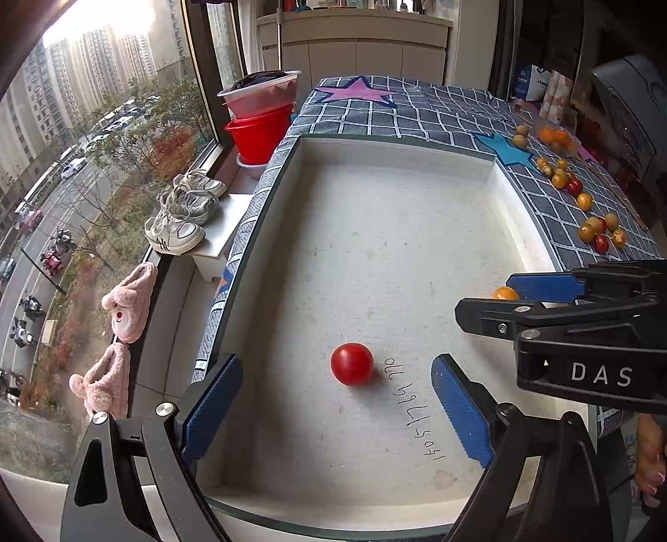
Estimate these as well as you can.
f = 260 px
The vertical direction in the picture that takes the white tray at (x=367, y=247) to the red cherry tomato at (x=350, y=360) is down.
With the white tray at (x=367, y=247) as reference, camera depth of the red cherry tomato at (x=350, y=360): closer.
